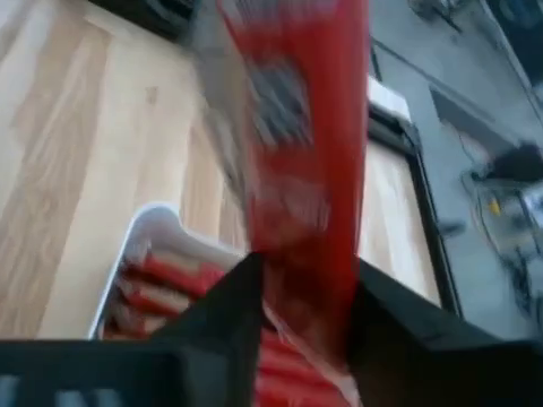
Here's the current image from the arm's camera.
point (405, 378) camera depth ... 62 millimetres
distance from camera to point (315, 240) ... 86 millimetres
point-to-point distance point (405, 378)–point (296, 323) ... 39 millimetres
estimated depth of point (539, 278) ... 2661 millimetres
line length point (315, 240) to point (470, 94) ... 4077 millimetres
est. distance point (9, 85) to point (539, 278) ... 3257 millimetres
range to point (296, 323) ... 98 millimetres
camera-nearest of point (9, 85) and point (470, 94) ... point (9, 85)
